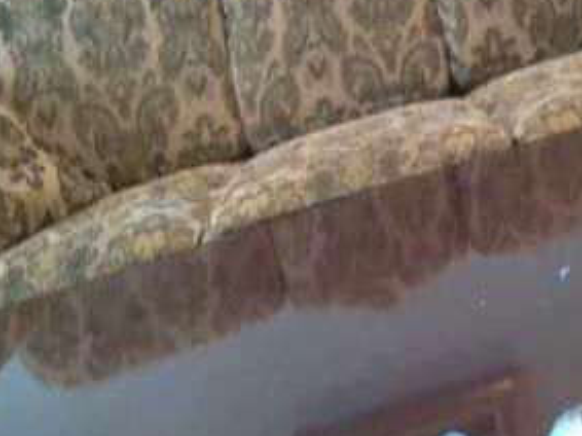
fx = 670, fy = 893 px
[INFO] the surface at 184,317 z distance from camera: 0.62 m
[INFO] sensor-to-surface at 13,31 distance: 1.77 m
[INFO] lens-to-surface at 101,169 distance: 1.73 m
[INFO] distance camera to the surface at 463,328: 0.42 m
[INFO] farther from camera (the surface at 221,17 vs the surface at 73,219): The surface at 221,17
